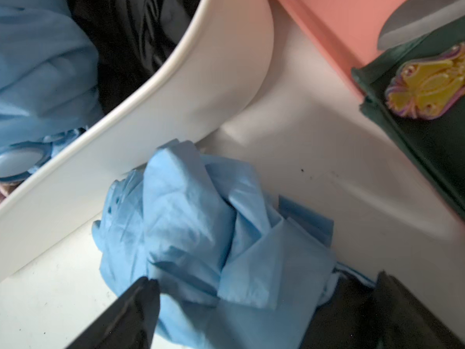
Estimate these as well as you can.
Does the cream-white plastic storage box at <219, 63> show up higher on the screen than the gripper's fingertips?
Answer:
Yes.
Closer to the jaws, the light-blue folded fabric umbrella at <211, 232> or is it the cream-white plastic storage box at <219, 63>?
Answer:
The light-blue folded fabric umbrella — that one's closer.
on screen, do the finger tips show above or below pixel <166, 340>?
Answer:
The finger tips appear above pixel <166, 340> in the image.
